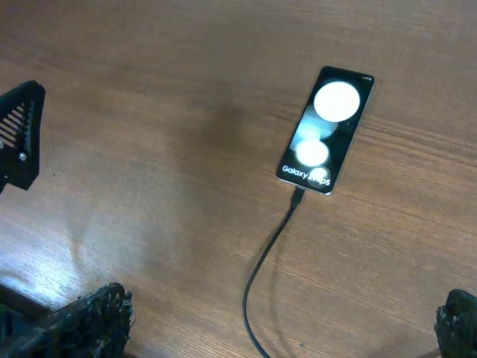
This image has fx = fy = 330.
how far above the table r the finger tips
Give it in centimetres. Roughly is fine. I'd estimate 27 centimeters.
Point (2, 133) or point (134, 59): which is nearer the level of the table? It's point (134, 59).
